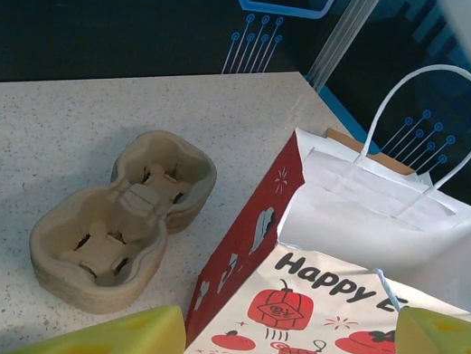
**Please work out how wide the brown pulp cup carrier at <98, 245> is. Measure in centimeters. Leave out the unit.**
9.9

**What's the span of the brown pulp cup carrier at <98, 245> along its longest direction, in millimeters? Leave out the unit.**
217

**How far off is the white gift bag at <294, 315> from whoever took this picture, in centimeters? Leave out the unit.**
25.1

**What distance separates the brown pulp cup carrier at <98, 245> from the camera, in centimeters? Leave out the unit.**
35.9

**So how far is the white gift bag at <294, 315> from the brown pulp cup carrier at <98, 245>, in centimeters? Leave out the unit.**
22.8

